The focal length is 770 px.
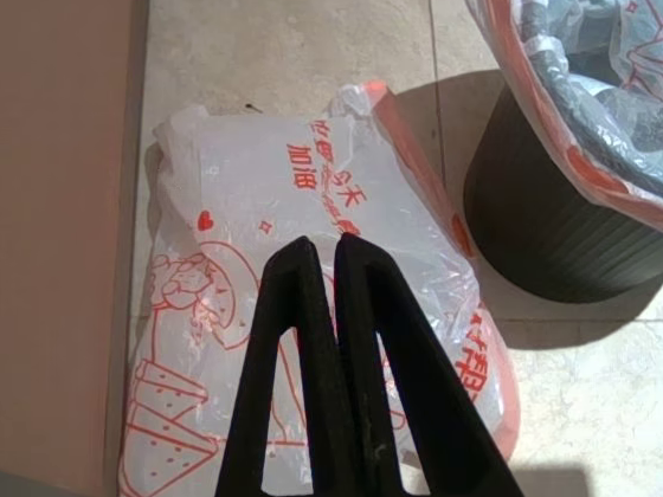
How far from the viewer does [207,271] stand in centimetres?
61.8

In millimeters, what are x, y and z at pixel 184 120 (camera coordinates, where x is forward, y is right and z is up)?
(664, -129, 110)

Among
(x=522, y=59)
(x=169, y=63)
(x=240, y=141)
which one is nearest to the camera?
(x=522, y=59)

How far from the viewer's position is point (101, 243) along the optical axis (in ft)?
1.954

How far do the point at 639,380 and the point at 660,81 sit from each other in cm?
27.3

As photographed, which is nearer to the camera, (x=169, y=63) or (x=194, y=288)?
(x=194, y=288)

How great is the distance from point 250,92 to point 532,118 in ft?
1.239

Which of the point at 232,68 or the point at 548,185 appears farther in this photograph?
the point at 232,68

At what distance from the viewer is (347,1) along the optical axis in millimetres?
869

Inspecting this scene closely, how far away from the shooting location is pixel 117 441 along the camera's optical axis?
1.927 feet

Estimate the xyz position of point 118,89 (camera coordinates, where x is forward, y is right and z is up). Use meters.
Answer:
(0.698, -0.195, 0.144)

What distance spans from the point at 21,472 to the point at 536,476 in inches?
18.30

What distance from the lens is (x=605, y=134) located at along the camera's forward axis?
19.45 inches

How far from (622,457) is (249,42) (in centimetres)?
55.4

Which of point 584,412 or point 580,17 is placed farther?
point 584,412

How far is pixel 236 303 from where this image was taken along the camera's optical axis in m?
0.618

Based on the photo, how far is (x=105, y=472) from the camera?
0.566 meters

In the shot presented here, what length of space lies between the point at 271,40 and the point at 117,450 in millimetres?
471

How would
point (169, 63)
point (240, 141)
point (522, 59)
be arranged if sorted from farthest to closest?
point (169, 63), point (240, 141), point (522, 59)

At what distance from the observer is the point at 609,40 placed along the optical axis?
601mm

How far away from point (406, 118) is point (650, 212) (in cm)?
36.1

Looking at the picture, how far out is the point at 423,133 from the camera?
81.3 cm

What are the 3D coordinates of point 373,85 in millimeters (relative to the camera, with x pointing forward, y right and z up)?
(810, 39, 165)
